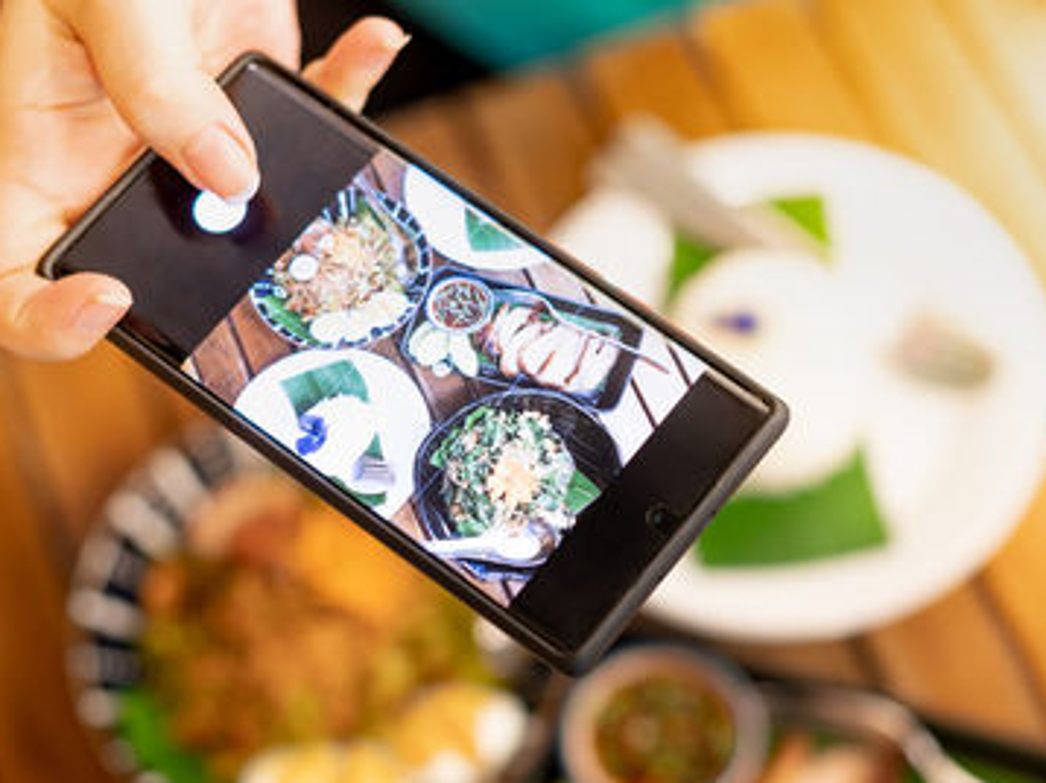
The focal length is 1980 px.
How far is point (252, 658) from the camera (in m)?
0.614
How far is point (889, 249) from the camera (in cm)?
61.7
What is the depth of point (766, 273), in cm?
59.1
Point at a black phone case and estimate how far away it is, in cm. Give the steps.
Pixel: (384, 527)
Edges: (109, 188), (682, 556)
Size in pixels = √((682 − 109)² + (556 − 188)²) = 681 px
Actual size ≈ 15.2 cm
Distance from the camera = focal length × actual size / size in pixels = 1980 × 15.2 / 681 = 44.2 cm
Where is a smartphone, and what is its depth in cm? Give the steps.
Pixel: (430, 366)
Edges: (127, 173), (693, 536)
Size in pixels = √((693 − 127)² + (536 − 173)²) = 672 px
Actual size ≈ 15.6 cm
Distance from the camera = focal length × actual size / size in pixels = 1980 × 15.6 / 672 = 46.0 cm
